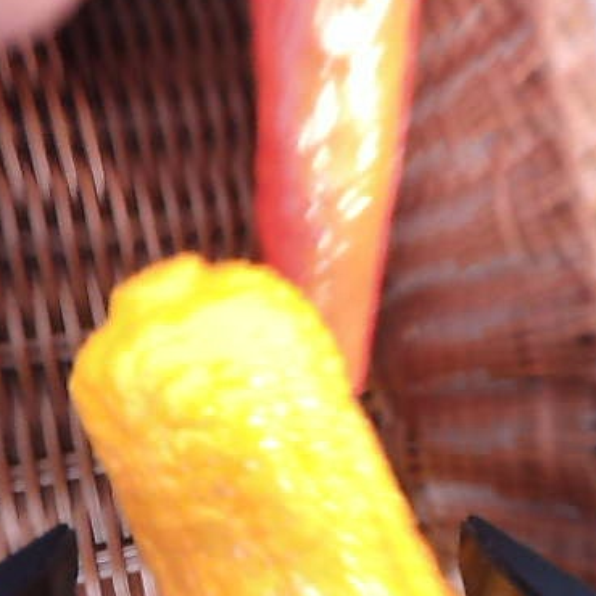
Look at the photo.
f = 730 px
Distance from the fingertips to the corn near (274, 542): 1.1 cm.
